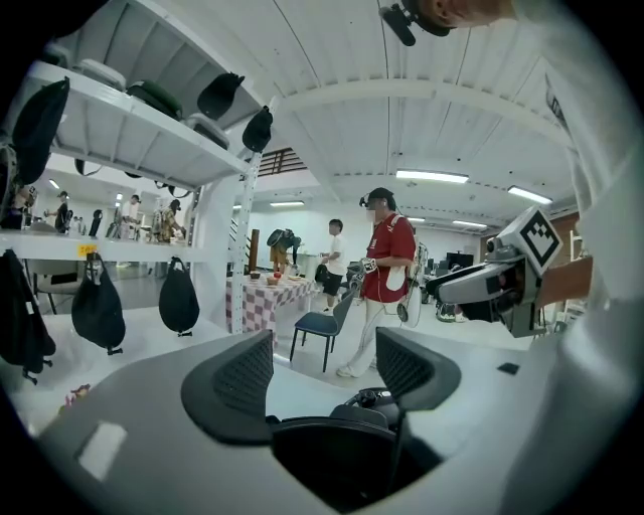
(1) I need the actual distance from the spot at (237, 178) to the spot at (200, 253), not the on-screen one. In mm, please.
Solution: ~869 mm
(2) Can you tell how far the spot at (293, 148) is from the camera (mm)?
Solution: ~2081 mm
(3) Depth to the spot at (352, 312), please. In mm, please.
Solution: ~2945 mm
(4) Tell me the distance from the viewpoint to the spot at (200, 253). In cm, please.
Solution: ~47.1 cm
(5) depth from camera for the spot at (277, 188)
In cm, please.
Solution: ~379.3 cm
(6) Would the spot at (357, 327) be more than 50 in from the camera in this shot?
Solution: Yes
